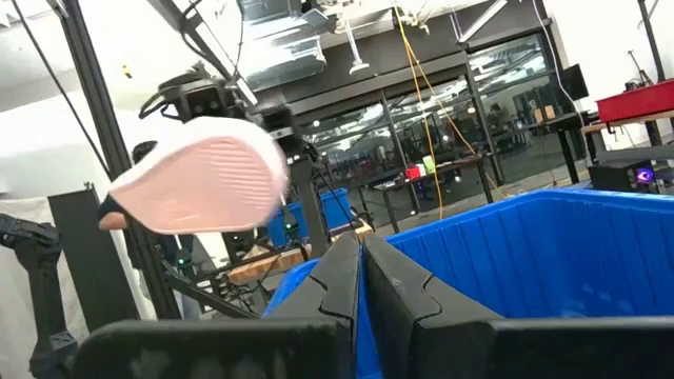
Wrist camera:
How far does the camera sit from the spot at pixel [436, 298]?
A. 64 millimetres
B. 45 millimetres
A
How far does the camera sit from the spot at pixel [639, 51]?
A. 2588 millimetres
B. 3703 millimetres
B
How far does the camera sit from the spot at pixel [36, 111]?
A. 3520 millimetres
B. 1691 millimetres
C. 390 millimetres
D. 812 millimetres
A
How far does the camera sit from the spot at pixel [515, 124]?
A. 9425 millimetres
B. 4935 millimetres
B
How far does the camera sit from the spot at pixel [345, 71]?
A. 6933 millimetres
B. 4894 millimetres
B
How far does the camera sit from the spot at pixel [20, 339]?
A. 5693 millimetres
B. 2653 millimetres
B
